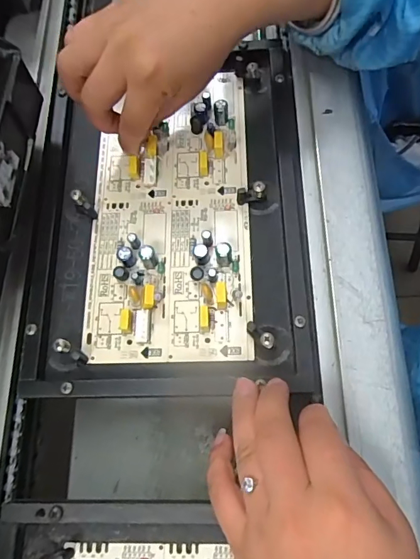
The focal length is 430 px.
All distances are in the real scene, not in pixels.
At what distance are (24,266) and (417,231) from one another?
35.02 inches

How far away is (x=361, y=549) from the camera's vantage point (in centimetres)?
16.0

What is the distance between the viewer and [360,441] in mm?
227

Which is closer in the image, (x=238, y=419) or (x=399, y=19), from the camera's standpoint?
(x=238, y=419)

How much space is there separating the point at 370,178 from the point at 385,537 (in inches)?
8.14

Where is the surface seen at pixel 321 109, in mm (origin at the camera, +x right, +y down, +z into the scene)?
(77, -118, 300)

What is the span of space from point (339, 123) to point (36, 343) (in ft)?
0.802

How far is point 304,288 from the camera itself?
0.265 meters

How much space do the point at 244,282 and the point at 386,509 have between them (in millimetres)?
141

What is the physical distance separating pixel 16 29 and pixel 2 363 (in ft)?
0.859

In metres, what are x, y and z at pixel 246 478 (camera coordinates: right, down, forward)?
(0.017, 0.090, 0.195)

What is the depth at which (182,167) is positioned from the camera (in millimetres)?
302

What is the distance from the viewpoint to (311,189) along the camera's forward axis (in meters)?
0.284

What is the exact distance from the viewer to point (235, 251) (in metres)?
0.278

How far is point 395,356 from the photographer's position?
0.243m

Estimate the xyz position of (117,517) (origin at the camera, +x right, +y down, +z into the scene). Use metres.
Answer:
(-0.048, 0.124, 0.225)

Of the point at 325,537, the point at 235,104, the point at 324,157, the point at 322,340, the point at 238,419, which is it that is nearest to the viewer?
the point at 325,537

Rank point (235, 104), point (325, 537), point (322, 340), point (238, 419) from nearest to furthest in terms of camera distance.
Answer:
point (325, 537) < point (238, 419) < point (322, 340) < point (235, 104)

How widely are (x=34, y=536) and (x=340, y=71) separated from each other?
35.0 cm

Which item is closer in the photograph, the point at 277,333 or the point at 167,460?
the point at 277,333

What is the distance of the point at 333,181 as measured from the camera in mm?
282

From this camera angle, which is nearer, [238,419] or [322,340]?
[238,419]

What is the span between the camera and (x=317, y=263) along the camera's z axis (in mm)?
268
